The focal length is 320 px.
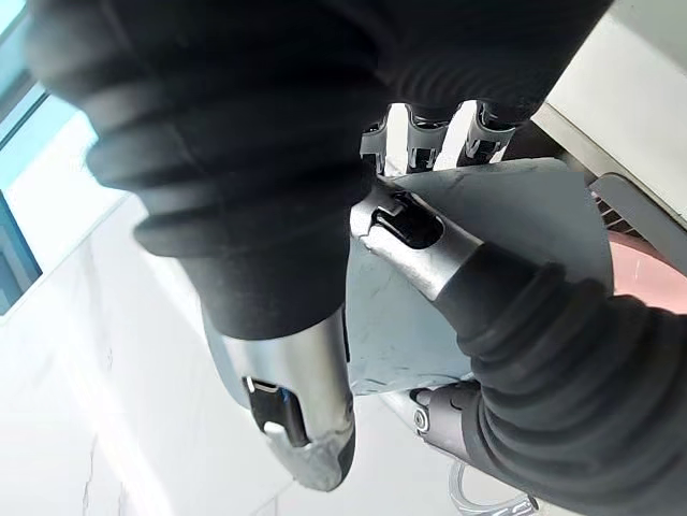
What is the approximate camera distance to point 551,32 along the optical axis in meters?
0.064

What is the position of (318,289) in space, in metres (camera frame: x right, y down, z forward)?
(-0.004, 0.004, 0.064)

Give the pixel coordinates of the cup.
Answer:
(506, 226)

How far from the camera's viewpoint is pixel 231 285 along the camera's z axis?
6.0 cm

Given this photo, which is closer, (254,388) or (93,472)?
(254,388)

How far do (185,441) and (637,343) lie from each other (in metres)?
0.628

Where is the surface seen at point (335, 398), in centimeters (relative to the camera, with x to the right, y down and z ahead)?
(0.0, 3.0, 7.6)

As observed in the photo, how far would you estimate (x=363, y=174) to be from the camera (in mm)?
62

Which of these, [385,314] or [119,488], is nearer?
[385,314]

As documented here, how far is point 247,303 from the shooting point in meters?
0.062

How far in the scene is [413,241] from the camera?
0.298 feet

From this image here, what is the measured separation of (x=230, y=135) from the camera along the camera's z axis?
46 millimetres

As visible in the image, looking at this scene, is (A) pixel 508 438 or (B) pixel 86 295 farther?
(B) pixel 86 295

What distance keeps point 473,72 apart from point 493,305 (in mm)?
55

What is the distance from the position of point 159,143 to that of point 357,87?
1.26 inches

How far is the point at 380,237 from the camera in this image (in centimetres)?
9.4

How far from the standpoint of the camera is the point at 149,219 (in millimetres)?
56

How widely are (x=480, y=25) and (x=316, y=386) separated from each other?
78 mm
